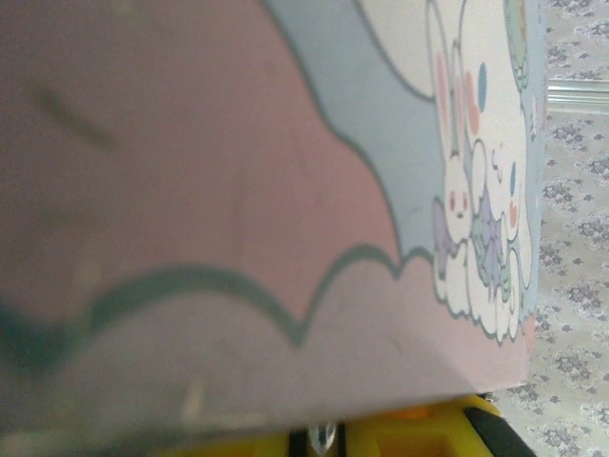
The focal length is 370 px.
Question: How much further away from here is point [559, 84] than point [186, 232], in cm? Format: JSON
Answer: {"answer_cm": 60.1}

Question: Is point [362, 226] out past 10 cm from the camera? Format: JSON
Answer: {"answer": false}

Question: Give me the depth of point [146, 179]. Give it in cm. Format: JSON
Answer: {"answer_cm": 4.5}

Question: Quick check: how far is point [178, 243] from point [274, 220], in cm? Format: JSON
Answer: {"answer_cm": 1.4}

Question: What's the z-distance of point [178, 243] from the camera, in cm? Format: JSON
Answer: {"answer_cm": 4.7}

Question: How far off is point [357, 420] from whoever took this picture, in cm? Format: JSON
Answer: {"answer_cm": 5.9}

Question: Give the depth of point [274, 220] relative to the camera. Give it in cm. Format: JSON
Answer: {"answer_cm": 5.5}

